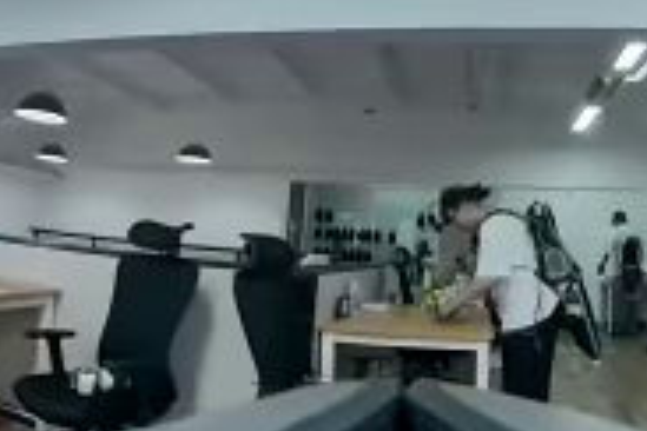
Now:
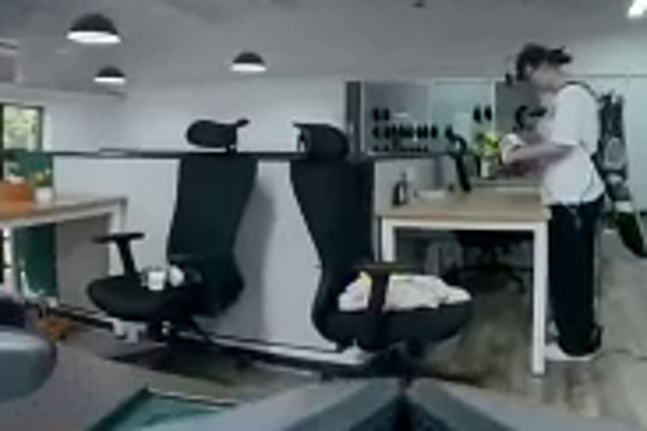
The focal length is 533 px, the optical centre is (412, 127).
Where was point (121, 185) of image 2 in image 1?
[56, 278]
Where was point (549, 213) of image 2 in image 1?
[491, 333]
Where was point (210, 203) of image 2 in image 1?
[147, 308]
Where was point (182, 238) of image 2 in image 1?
[114, 342]
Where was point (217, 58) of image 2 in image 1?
[163, 146]
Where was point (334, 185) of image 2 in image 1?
[276, 299]
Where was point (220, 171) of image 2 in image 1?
[161, 276]
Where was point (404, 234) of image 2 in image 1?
[345, 351]
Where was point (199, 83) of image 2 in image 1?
[143, 170]
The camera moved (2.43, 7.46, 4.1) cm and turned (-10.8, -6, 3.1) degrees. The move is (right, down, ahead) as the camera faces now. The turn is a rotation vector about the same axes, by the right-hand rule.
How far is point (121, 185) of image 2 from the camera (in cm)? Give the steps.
Same point in image 1: (56, 278)
Lens distortion: too large to triangulate
Depth ≈ 264.0 cm
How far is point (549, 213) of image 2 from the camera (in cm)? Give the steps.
Same point in image 1: (491, 333)
Lens distortion: too large to triangulate
Depth ≈ 254.2 cm
